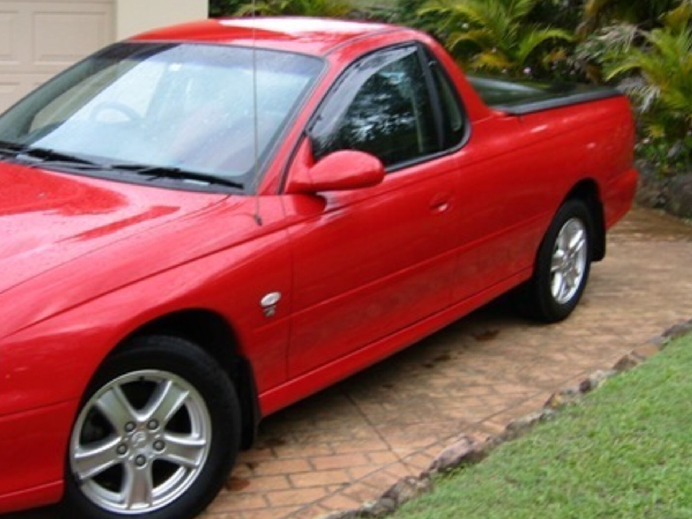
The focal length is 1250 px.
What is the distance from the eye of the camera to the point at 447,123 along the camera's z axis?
5914 mm

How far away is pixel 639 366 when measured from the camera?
227 inches

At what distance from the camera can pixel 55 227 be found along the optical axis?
431 centimetres

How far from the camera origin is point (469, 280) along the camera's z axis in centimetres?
602

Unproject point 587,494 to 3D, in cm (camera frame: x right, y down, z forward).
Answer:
(78, 76, 410)

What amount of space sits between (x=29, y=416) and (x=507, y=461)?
5.73 ft

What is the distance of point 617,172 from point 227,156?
3.26 meters

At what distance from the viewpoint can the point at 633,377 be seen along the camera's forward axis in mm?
5502

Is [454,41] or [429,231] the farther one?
[454,41]

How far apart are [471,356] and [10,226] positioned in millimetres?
2846

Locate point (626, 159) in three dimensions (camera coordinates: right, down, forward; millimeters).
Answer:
(1665, -597, 7532)

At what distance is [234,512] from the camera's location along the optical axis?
4.57 meters

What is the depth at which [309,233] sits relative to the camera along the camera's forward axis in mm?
4800

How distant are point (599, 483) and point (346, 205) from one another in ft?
4.99

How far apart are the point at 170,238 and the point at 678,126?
732cm

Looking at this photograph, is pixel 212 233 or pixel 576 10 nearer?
pixel 212 233

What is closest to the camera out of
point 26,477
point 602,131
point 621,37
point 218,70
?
point 26,477

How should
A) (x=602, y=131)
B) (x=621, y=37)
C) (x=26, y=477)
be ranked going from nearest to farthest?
(x=26, y=477)
(x=602, y=131)
(x=621, y=37)

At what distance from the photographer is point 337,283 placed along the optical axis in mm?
4982

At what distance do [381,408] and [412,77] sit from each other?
5.03ft

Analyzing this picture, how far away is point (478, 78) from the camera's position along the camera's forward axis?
7.50 meters

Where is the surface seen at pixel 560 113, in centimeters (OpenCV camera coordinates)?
(116, -79, 684)
